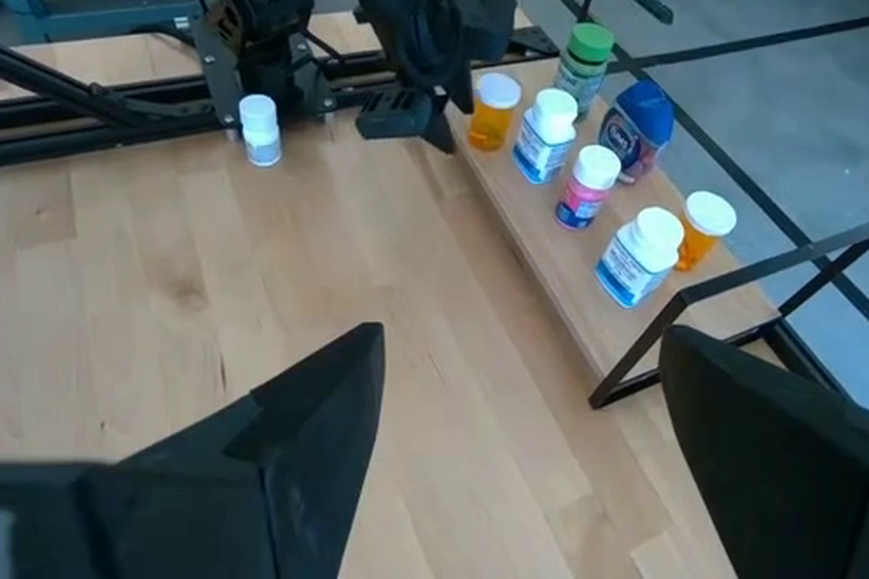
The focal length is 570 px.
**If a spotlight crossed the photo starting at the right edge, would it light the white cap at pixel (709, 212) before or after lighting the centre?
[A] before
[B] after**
A

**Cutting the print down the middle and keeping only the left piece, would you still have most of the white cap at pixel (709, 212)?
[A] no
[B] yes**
A

